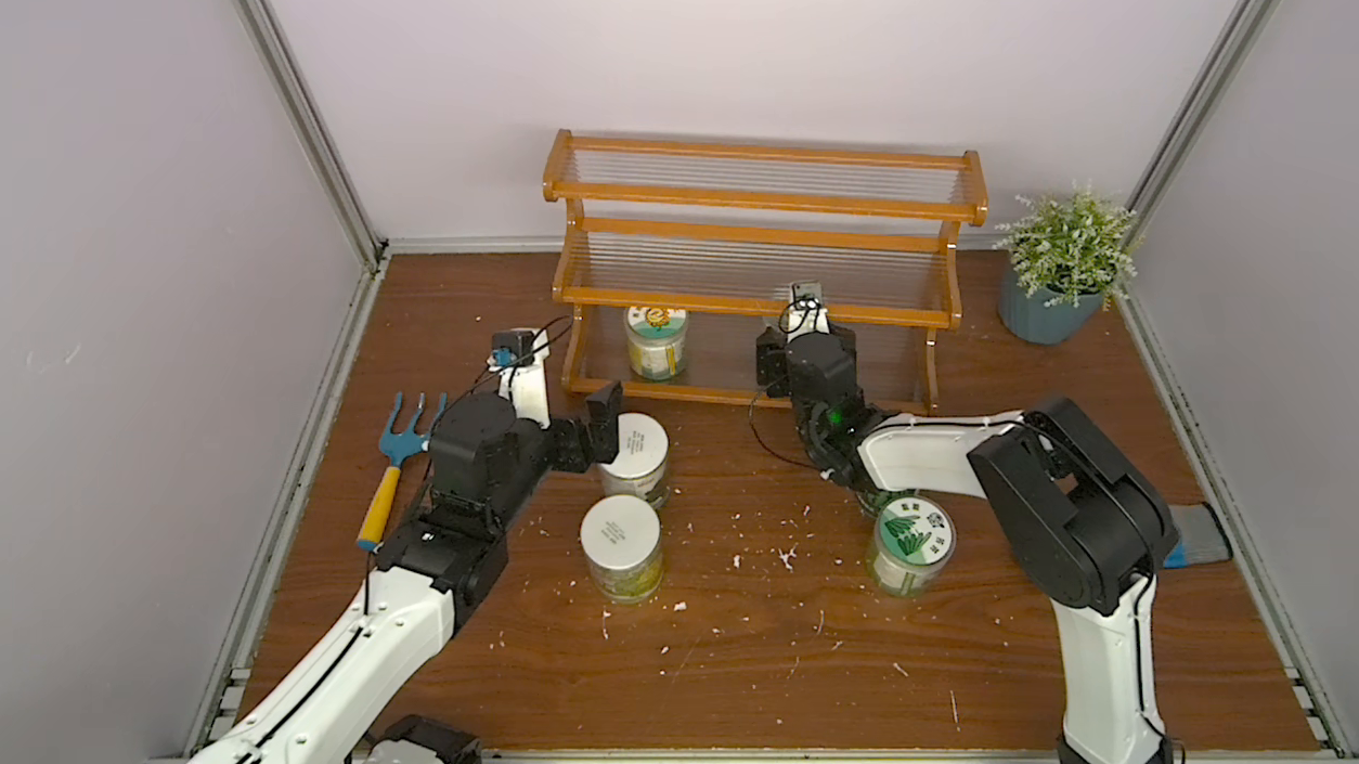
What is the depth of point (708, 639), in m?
0.855
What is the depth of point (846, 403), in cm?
79.3
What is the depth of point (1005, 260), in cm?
106.8
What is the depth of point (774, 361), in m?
0.905
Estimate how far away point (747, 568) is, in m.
0.902
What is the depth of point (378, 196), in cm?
119.4
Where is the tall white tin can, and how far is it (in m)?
(620, 534), 0.826 m
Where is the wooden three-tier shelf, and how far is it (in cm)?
(721, 238), 102.2 cm
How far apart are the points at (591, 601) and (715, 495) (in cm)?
19.3
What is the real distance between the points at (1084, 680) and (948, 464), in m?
0.191
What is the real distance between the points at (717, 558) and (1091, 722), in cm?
41.0
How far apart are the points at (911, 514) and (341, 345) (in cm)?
85.5
